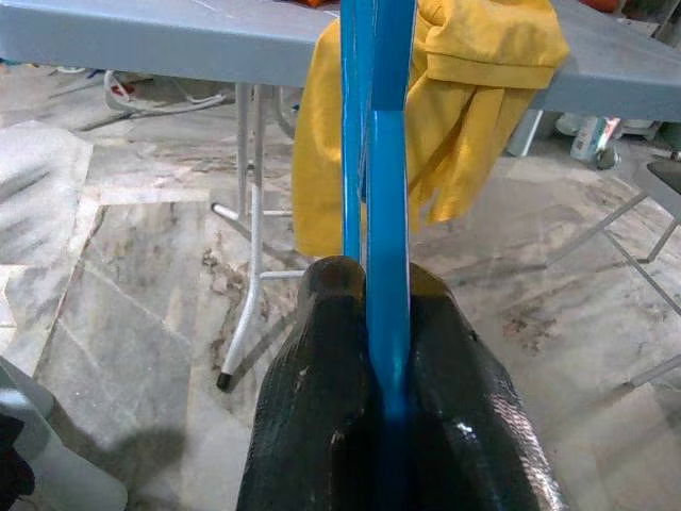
camera to the spot at x=424, y=338 distance pls
Give it in metres. Digits only.
Answer:
0.063
For this image, determine the depth of the spot at x=114, y=155. Give it in metres. Digits only.
Answer:
1.350
Depth ordering question: the spot at x=543, y=323 in front of the spot at x=298, y=171 relative to the camera? Reply YES or NO.
Answer:
NO
How much extra distance from the camera does the spot at x=131, y=262 have compared with the spot at x=407, y=394 (metres)? Digits only.
Answer:
1.002
